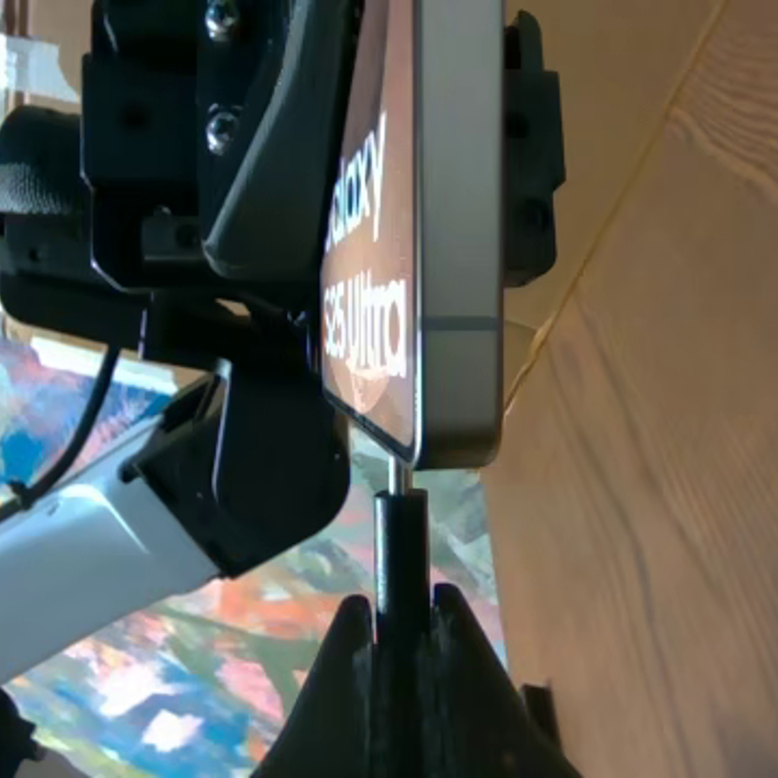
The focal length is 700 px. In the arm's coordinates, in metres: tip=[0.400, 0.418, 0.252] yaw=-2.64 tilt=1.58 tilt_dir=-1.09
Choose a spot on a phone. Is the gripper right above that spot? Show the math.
Phone: at (413, 234)
Spot straight below the gripper: right of the picture
Gap right in the picture ≈ 0.053 m (measured in the arm's xy plane; from this camera angle, the point appears left of the landing spot)
Gap up in the picture ≈ -0.009 m
Picture right, in the arm's axes = (cos(yaw), sin(yaw)) = (cos(-2.64), sin(-2.64)) = (-0.877, -0.481)
Picture up, in the arm's axes = (-sin(yaw), cos(yaw)) = (0.481, -0.877)
Move = gap right × picture right + gap up × picture up = 0.053 × (-0.877, -0.481) + (-0.009) × (0.481, -0.877) = (-0.051, -0.018) m
Goal = tip + move = (0.400, 0.418) + (-0.051, -0.018) = (0.349, 0.400) m
Distance to move = √((-0.051)² + (-0.018)²) = 0.054 m
Lined up (within 0.02 m)? 0.054 ≥ 0.02, so no
